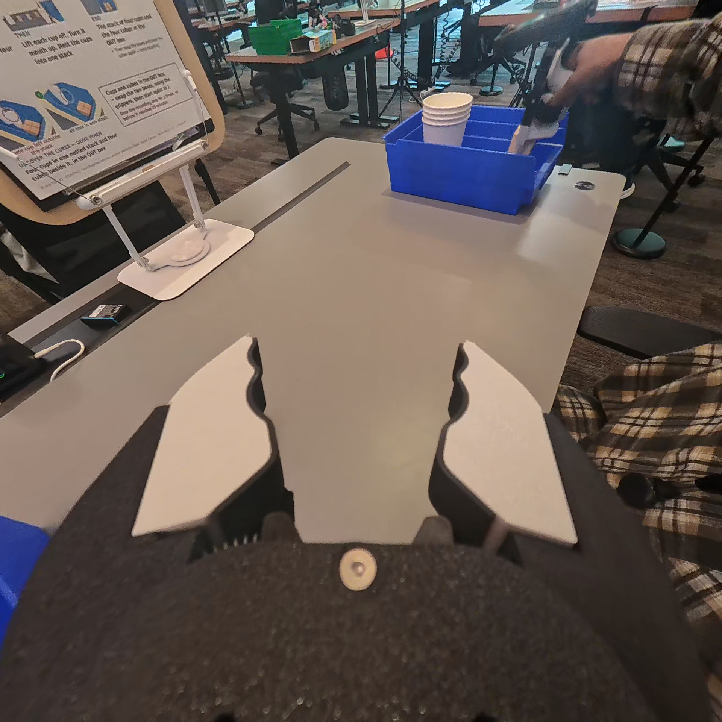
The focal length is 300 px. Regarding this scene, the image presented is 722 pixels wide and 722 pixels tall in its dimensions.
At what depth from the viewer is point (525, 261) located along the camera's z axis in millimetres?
481

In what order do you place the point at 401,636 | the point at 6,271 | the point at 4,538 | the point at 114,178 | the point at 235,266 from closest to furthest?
1. the point at 401,636
2. the point at 4,538
3. the point at 114,178
4. the point at 235,266
5. the point at 6,271

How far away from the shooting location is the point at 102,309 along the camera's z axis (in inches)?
19.35

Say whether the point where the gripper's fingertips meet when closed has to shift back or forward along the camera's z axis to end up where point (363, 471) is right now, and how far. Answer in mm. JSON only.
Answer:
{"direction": "forward", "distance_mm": 166}

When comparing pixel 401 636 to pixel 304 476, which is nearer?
pixel 401 636

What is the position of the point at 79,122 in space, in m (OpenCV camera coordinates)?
(-0.346, -0.293, 0.372)

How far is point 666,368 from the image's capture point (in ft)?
1.239

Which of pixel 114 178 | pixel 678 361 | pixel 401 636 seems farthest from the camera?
pixel 114 178

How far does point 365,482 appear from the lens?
302 mm

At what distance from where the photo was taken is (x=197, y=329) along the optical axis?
0.458 meters

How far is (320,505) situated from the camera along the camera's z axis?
294mm

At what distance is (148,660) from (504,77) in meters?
5.090

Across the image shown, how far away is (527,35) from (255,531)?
0.704m

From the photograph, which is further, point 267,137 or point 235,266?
point 267,137

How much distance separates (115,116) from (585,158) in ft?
8.668

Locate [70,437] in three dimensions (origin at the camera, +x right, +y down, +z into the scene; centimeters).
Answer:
(-35.0, 9.2, 36.5)

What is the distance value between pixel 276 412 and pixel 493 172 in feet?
1.733

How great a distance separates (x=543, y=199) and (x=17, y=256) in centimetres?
150.0

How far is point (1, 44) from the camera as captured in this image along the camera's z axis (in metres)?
0.314

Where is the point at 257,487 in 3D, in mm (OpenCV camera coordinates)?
(-23, 28, 67)

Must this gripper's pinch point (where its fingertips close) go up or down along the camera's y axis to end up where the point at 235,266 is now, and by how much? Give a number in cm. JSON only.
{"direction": "up", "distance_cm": 16.1}

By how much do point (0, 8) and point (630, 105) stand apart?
749mm

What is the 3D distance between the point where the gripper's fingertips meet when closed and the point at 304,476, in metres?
0.220

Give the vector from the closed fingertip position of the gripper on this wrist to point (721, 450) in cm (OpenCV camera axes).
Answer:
(29.8, 8.4, 10.6)

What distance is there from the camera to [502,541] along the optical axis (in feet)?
0.200

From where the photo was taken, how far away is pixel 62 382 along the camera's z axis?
16.52 inches

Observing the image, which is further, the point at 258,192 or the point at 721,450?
the point at 258,192
